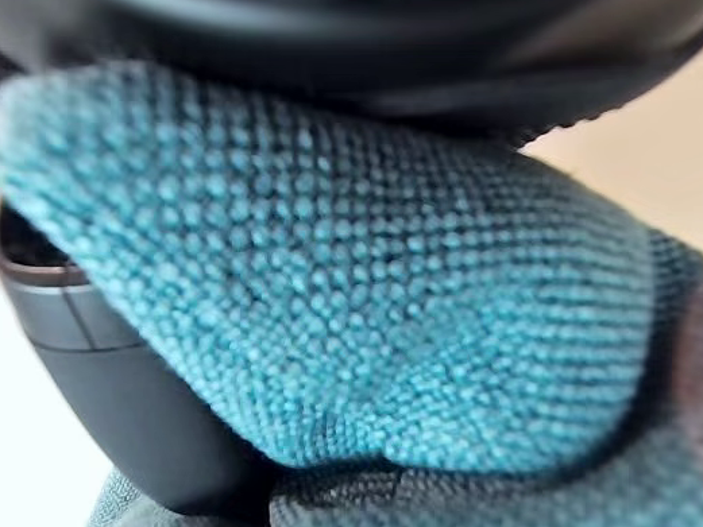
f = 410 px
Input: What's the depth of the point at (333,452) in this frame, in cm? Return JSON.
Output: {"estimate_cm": 5.9}
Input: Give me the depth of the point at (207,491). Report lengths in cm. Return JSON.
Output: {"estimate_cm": 6.5}
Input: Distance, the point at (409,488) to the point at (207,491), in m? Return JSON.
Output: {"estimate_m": 0.033}
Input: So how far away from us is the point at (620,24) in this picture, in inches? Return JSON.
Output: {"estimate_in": 2.1}
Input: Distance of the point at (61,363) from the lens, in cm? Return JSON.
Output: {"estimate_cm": 6.2}
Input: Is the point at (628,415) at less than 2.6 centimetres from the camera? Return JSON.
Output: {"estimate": false}
